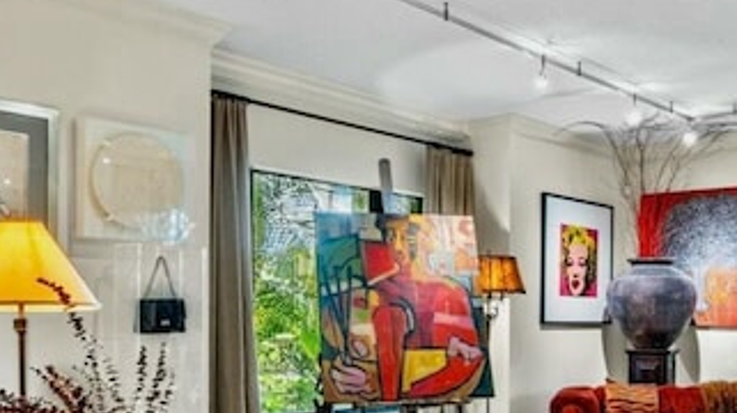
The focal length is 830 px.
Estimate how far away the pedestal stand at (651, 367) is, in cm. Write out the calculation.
Opposite edges: (627, 367), (676, 367)
Physical size ~ 37.4 cm
Size in the image = 676 - 627 = 49 px
Distance from the camera = focal length * physical size / size in the image = 830 * 37.4 / 49 = 633.5 cm
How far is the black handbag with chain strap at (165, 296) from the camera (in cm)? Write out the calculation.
Opposite edges: (161, 255), (161, 334)
Physical size ~ 38.6 cm
Size in the image = 334 - 255 = 79 px
Distance from the camera = focal length * physical size / size in the image = 830 * 38.6 / 79 = 405.5 cm
